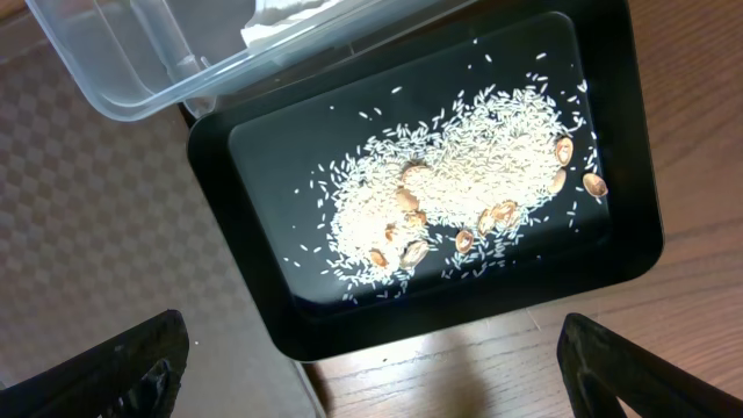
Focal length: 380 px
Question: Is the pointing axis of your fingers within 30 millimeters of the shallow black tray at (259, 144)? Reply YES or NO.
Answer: NO

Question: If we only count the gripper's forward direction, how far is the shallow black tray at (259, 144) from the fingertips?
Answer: The shallow black tray at (259, 144) is 19.7 centimeters ahead.

